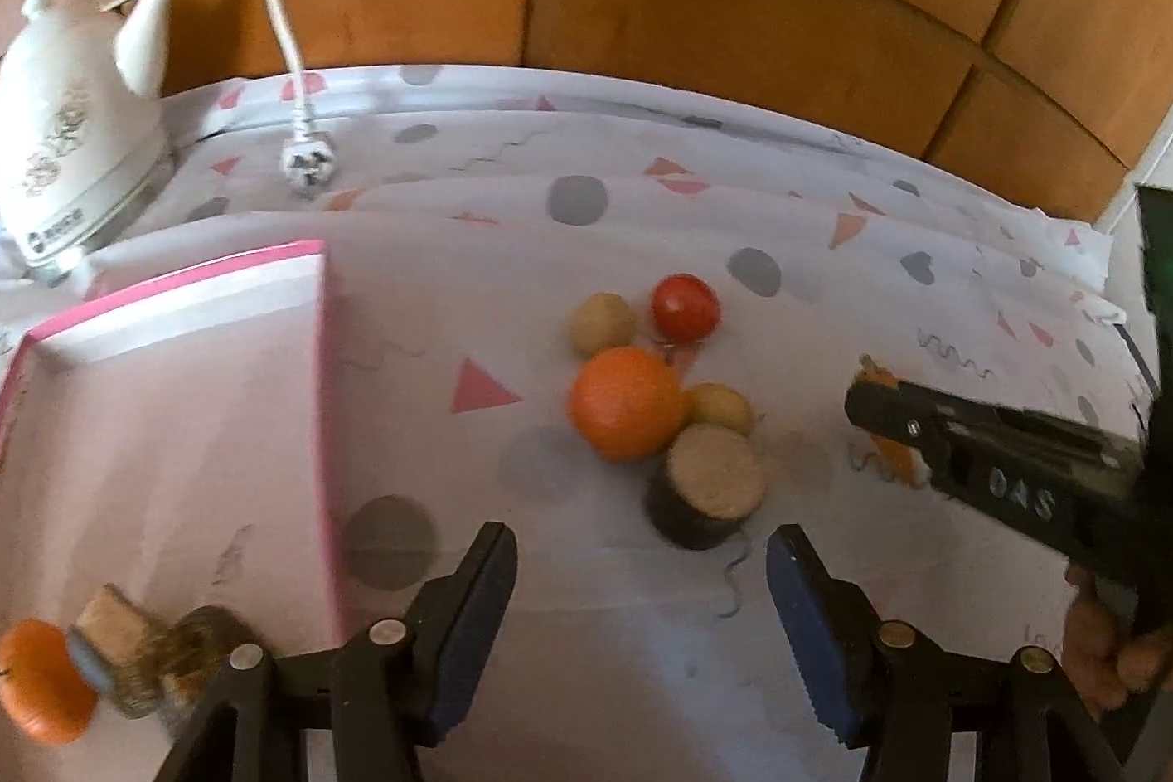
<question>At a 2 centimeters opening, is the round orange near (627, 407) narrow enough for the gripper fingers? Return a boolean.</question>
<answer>false</answer>
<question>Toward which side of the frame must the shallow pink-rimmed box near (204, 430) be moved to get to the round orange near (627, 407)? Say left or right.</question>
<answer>right</answer>
